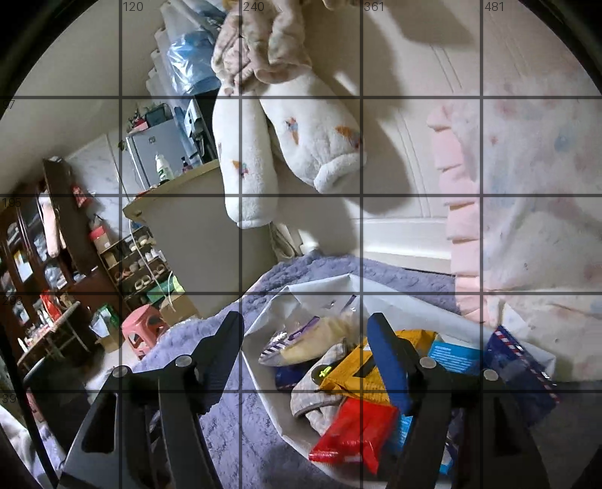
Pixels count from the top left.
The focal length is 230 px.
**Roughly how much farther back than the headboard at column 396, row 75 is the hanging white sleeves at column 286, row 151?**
14.6 centimetres

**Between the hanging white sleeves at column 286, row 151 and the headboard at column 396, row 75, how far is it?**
23.2 centimetres

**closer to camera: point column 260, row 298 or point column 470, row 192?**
point column 470, row 192

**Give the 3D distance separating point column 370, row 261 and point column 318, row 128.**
30.0 centimetres

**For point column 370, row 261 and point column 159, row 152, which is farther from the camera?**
point column 159, row 152

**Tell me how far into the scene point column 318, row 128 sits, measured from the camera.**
31.4 centimetres

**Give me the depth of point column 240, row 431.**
24.2 centimetres

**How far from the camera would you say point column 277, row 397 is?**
21.8 centimetres

